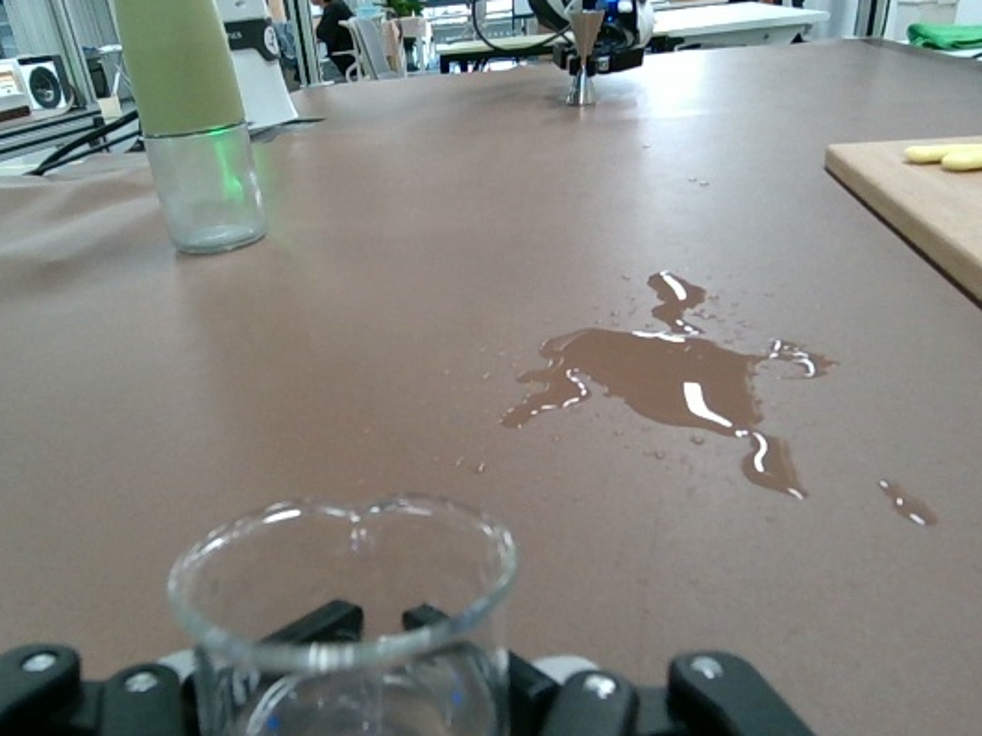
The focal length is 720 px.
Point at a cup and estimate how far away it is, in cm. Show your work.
Pixel: (394, 712)
Opposite edges: (196, 646), (503, 646)
Size in pixels = 503 - 196 = 307 px
Physical size ≈ 4.9 cm
Depth = focal length × physical size / size in pixels = 720 × 4.9 / 307 = 11.5 cm
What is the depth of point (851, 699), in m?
0.154
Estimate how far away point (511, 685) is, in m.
0.122
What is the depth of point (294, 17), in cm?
158.6
